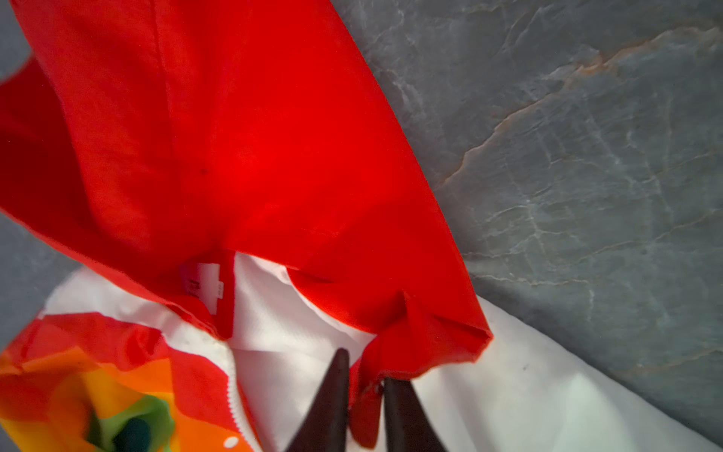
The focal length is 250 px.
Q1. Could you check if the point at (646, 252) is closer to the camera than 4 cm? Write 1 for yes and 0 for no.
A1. 0

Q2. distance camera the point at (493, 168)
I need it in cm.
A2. That's 11.9 cm.

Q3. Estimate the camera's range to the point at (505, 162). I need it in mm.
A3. About 117 mm.

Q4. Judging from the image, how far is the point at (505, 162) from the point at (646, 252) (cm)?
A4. Roughly 6.8 cm.

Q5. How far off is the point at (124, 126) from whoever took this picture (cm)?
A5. Depth: 11.2 cm.

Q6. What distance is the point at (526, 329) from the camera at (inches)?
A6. 5.0 in or so.

